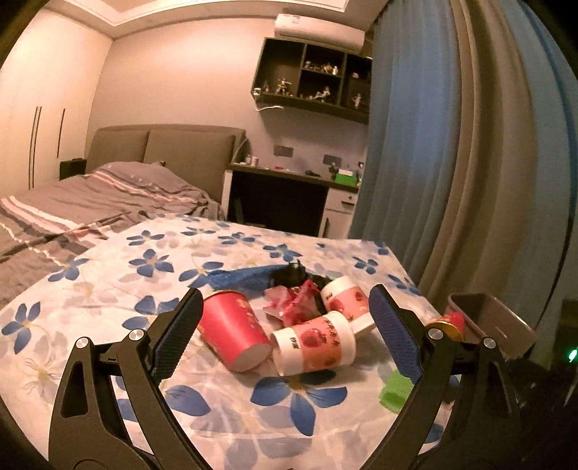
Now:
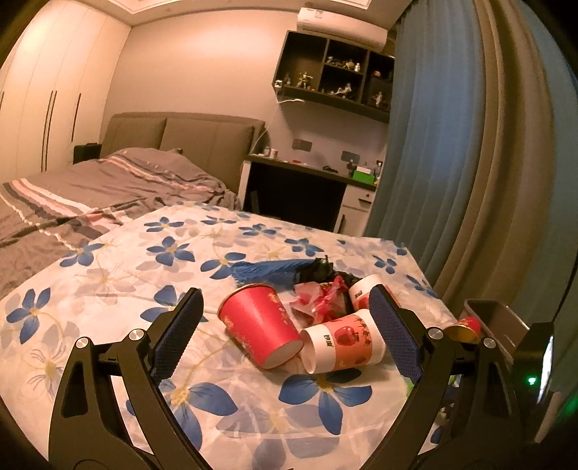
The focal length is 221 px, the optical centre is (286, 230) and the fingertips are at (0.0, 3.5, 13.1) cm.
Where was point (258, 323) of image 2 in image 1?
[226, 328]
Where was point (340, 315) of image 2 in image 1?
[309, 318]
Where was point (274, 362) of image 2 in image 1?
[245, 365]
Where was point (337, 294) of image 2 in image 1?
[307, 297]
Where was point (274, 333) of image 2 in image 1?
[241, 337]
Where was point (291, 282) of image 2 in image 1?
[265, 287]
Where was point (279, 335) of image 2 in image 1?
[245, 339]
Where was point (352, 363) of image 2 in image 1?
[322, 365]
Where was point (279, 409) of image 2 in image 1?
[250, 410]
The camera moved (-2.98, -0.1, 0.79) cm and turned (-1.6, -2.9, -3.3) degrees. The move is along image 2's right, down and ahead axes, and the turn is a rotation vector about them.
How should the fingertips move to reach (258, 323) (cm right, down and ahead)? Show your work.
Same point in image 1: (226, 328)
Lens distortion: too large to triangulate
Estimated depth: about 20.9 cm
Right of the camera: about -2.9 cm
Down from the camera: about 9.4 cm
Offset = (right, down, depth) - fingertips = (-2.9, 9.4, 20.9) - (0.0, 3.5, 13.1) = (-2.9, 5.9, 7.8) cm
Between the fingers? no
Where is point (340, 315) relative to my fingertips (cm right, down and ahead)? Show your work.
Same point in image 1: (309, 318)
Lens distortion: too large to triangulate
Estimated depth: about 27.4 cm
Right of the camera: about 7.2 cm
Down from the camera: about 11.4 cm
Offset = (right, down, depth) - fingertips = (7.2, 11.4, 27.4) - (0.0, 3.5, 13.1) = (7.2, 7.9, 14.3) cm
Between the fingers? no
